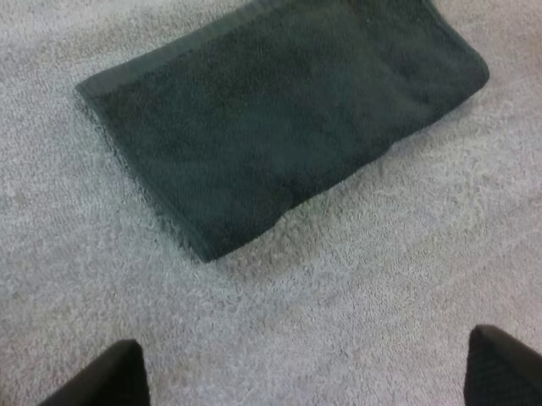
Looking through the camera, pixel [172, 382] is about 29.3 centimeters away.
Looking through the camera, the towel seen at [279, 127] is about 35.2 centimeters away.
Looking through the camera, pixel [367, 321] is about 34.4 centimeters away.
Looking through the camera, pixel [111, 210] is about 30.7 centimeters away.
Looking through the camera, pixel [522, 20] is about 47.9 centimeters away.
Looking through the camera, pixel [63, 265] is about 29.0 centimeters away.
